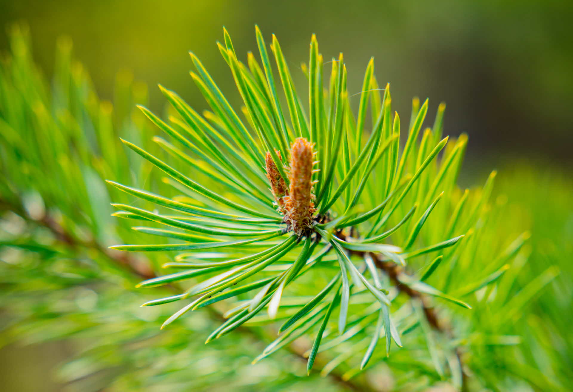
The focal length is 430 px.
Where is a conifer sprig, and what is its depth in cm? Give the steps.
Pixel: (310, 208)
Edges: (124, 142), (485, 286)
Size in the image = √((485 - 124)² + (286 - 142)²) = 389 px
Physical size ≈ 9.5 cm
Depth = focal length × physical size / size in the image = 430 × 9.5 / 389 = 10.5 cm
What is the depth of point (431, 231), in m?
0.134
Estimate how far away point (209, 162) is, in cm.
10.6
